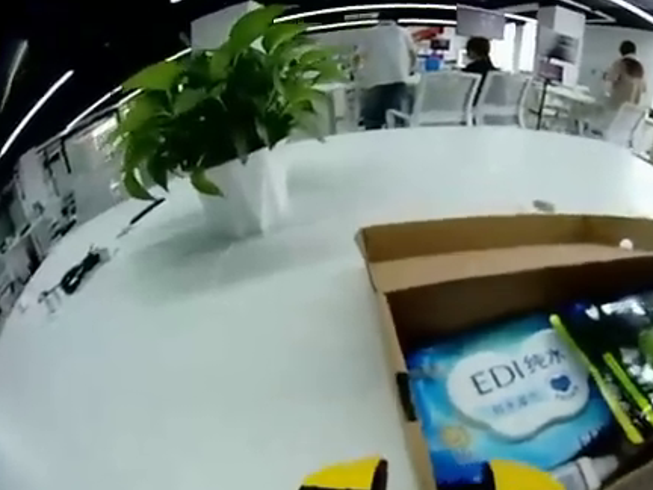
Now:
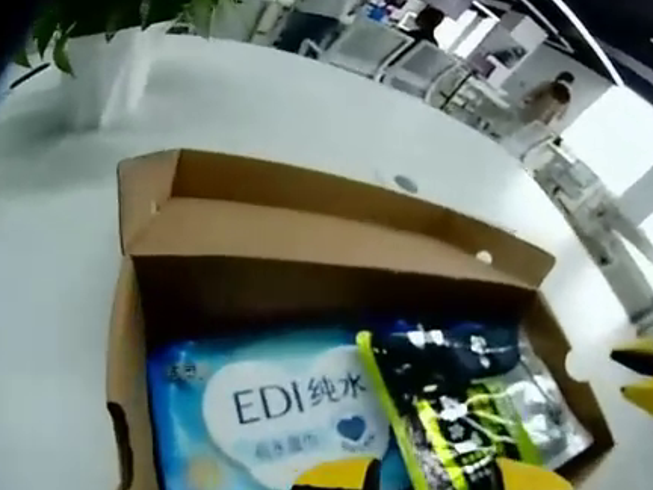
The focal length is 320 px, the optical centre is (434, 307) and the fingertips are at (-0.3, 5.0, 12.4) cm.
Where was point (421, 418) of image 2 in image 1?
[610, 366]
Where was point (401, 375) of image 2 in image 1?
[588, 341]
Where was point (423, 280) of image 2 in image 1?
[587, 268]
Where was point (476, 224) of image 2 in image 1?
[610, 220]
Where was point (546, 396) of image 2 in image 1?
out of view
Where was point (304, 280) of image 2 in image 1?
[504, 288]
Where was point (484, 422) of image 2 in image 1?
out of view
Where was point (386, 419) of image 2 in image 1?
[584, 373]
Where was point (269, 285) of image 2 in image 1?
[482, 294]
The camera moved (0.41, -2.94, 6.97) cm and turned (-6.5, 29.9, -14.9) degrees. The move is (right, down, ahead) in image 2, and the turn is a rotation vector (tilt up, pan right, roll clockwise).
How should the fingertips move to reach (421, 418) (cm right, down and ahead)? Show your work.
Match in image 1: (610, 366)
Lens distortion: too large to triangulate
Depth ≈ 16.4 cm
Right of the camera ≈ -0.7 cm
Down from the camera ≈ 5.9 cm
Offset = (right, down, depth) − fingertips = (-0.7, 5.9, 16.4) − (-0.3, 5.0, 12.4) = (-0.4, 0.9, 4.0) cm
Between the fingers? no
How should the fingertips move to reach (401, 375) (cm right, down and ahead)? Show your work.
Match in image 1: (588, 341)
Lens distortion: too large to triangulate
Depth ≈ 17.7 cm
Right of the camera = (x − centre x) × depth / focal length = (401 − 434) × 17.7 / 320 = -1.8 cm
Down from the camera = (y − centre y) × depth / focal length = (375 − 307) × 17.7 / 320 = 3.8 cm
Offset = (right, down, depth) − fingertips = (-1.8, 3.8, 17.7) − (-0.3, 5.0, 12.4) = (-1.5, -1.2, 5.3) cm
Between the fingers? no
